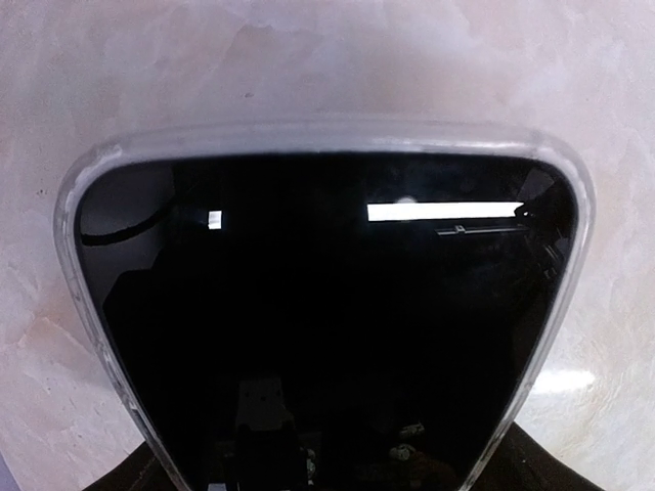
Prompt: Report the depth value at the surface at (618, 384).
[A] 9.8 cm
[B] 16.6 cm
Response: A

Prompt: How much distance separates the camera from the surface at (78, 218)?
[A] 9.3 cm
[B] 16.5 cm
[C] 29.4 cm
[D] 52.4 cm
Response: A

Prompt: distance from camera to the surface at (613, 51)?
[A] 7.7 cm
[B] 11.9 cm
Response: A

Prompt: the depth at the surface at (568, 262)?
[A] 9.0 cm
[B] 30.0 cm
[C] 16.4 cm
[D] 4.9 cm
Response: A

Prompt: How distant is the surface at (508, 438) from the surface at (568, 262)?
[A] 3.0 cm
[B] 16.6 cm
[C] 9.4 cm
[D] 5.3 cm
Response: D

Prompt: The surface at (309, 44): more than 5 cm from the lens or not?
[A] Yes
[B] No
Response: A

